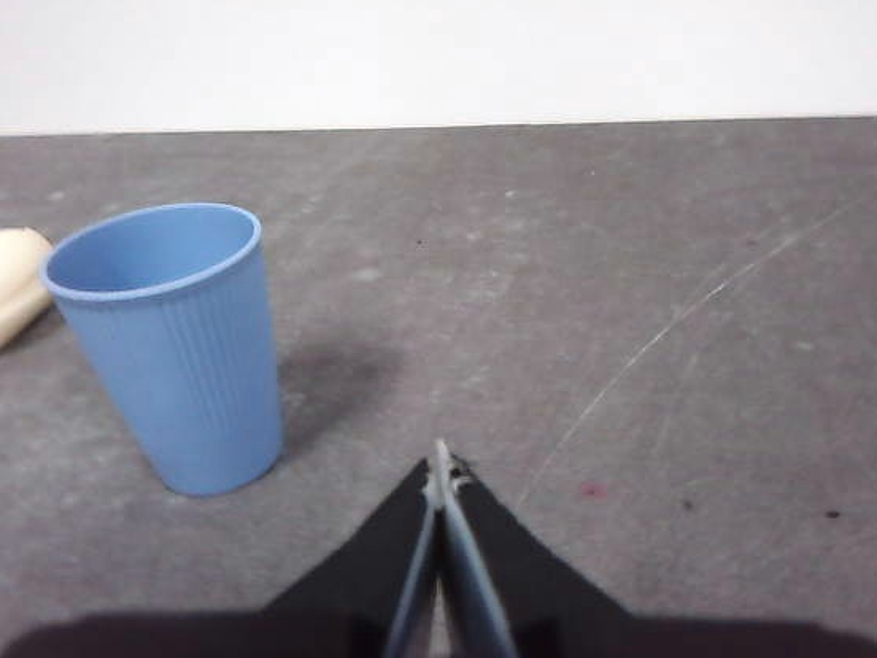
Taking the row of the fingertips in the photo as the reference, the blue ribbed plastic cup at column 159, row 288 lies above it.
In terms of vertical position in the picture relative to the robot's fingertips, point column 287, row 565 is further down.
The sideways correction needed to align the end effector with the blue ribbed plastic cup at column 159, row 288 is 9.8 cm to the left.
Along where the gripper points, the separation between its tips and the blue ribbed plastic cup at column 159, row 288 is 12.4 cm.
